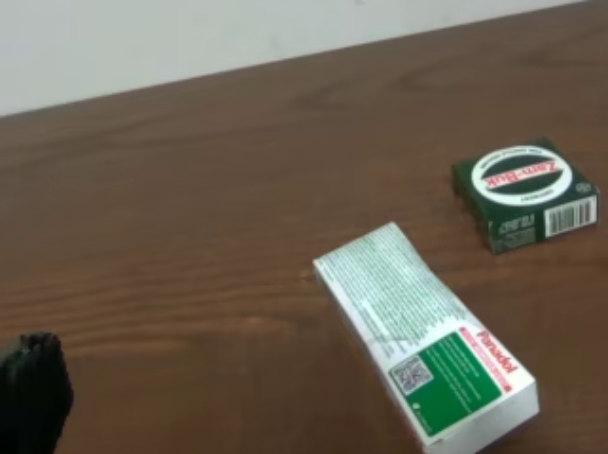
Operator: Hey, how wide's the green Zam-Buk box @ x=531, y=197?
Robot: about 2.5 in
